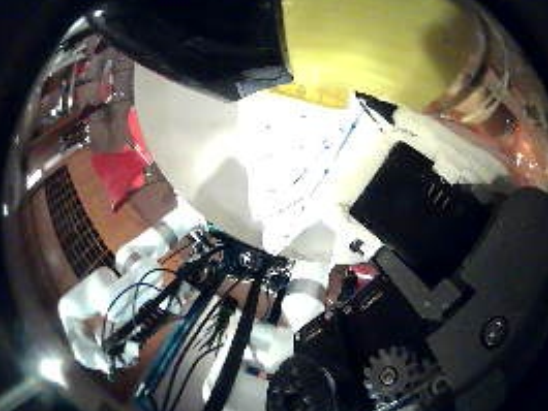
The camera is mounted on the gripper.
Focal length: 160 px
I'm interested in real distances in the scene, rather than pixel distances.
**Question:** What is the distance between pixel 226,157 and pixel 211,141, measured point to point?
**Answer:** As the crow flies, pixel 226,157 to pixel 211,141 is 4.7 centimetres.

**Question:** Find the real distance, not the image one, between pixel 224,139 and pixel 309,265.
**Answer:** The vector from pixel 224,139 to pixel 309,265 has a length of 33.8 centimetres.

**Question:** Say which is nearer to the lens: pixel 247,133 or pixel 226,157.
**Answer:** Checking pixel 247,133 against pixel 226,157, the one with less depth is pixel 247,133.

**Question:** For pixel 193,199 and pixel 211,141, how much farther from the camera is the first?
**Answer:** In this image, pixel 193,199 is behind pixel 211,141 by roughly 11.4 centimetres.

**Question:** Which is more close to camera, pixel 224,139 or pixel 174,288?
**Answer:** Of pixel 174,288 and pixel 224,139, the one nearer the lens is pixel 224,139.

